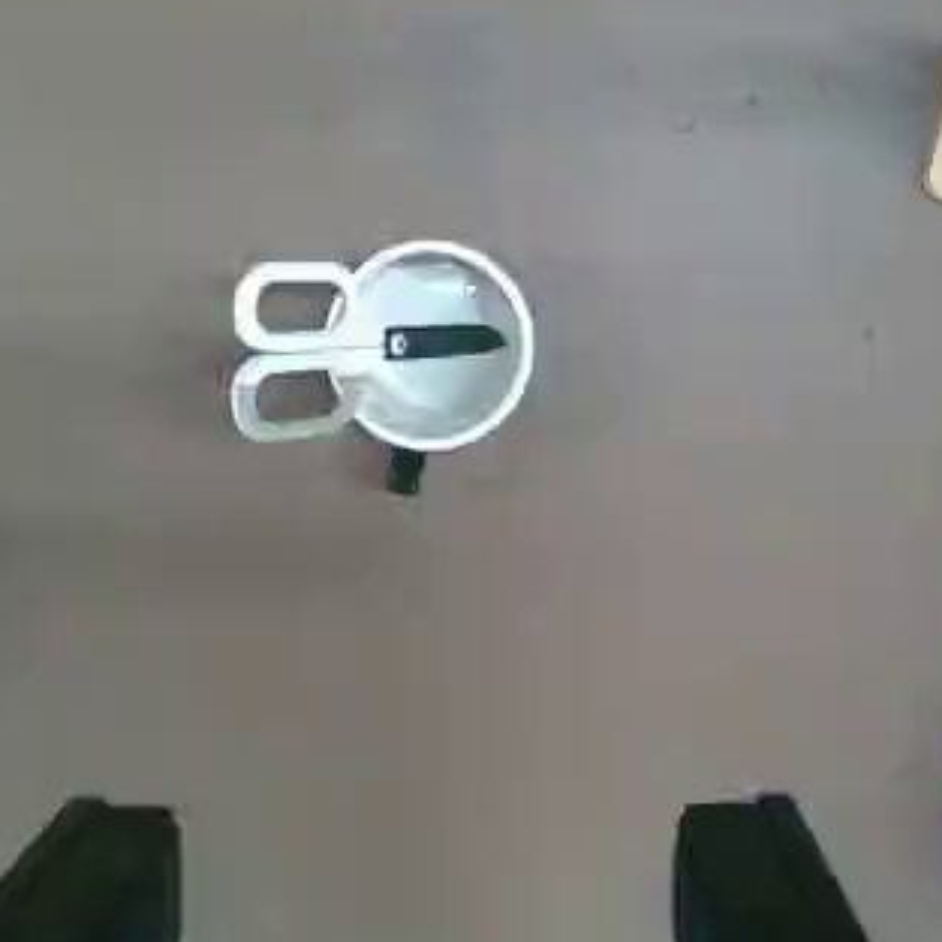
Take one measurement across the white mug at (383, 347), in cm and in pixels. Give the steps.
Real size ≈ 13.3 cm
Endpoints: (248, 347), (534, 347)
Size in pixels = 534 - 248 = 286 px
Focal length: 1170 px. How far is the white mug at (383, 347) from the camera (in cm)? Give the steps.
Depth = focal length · real size / size in pixels = 1170 · 13.3 / 286 = 54.4 cm
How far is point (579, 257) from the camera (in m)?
0.61
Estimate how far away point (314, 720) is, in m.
0.66
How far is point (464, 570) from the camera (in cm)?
64.4
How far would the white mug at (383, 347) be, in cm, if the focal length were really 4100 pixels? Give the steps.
Depth = focal length · real size / size in pixels = 4100 · 13.3 / 286 = 190.7 cm
